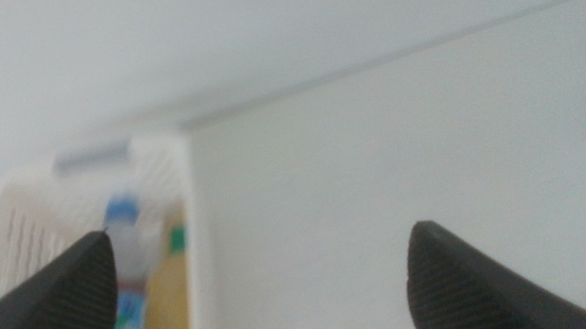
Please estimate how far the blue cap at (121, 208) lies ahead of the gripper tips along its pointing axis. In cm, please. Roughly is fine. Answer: Approx. 37 cm.
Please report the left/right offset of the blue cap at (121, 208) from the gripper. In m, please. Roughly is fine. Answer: Best guess: 0.14 m to the left.
